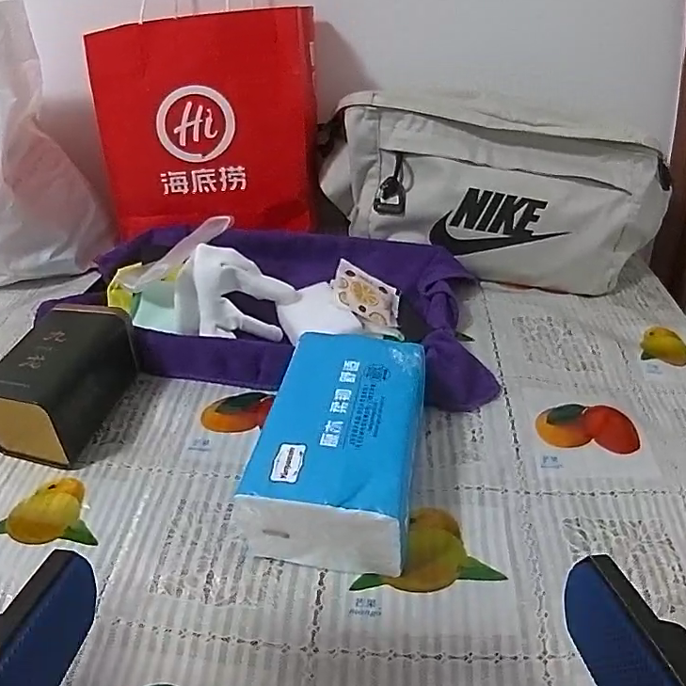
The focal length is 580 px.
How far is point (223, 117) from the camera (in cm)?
54.7
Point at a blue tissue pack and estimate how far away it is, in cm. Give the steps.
Pixel: (339, 445)
Endpoints: (257, 440), (416, 458)
Size in the image = √((416 - 257)² + (458 - 440)²) = 160 px
Actual size ≈ 9.0 cm
Distance = focal length · actual size / size in the image = 580 · 9.0 / 160 = 32.6 cm
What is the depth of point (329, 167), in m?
0.605
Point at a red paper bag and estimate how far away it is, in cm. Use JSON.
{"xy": [206, 121], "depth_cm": 55.0}
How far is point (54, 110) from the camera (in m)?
0.640
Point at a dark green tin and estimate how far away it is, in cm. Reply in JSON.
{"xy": [56, 394], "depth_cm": 36.4}
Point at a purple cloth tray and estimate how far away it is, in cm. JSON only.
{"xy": [224, 356], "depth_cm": 44.7}
